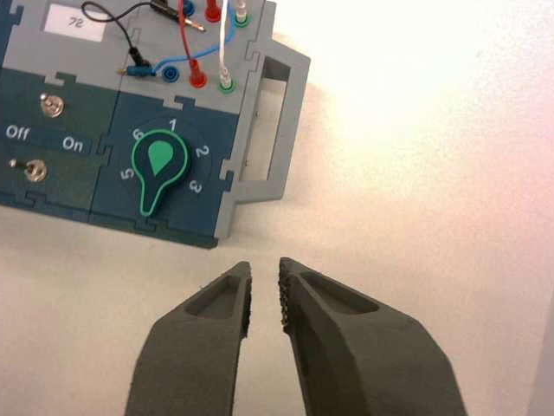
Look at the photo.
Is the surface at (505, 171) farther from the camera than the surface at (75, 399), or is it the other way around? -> surface at (505, 171)
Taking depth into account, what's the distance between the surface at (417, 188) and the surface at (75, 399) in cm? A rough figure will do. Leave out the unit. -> 40
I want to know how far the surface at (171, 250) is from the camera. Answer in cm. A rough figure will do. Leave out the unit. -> 36
